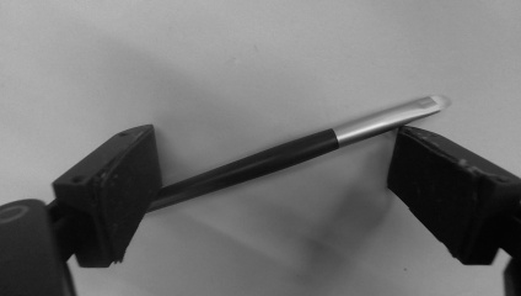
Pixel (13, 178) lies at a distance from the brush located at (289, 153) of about 100 millimeters.
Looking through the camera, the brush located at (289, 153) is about 89 millimeters away.
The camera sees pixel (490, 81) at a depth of 91 millimeters.
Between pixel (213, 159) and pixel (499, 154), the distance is 103 millimeters.
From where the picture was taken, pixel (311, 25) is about 87 millimeters away.
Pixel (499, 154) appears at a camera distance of 95 millimeters.
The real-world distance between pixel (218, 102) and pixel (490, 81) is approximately 94 millimeters.
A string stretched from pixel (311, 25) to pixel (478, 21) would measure 55 millimeters.
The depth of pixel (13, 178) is 97 millimeters.
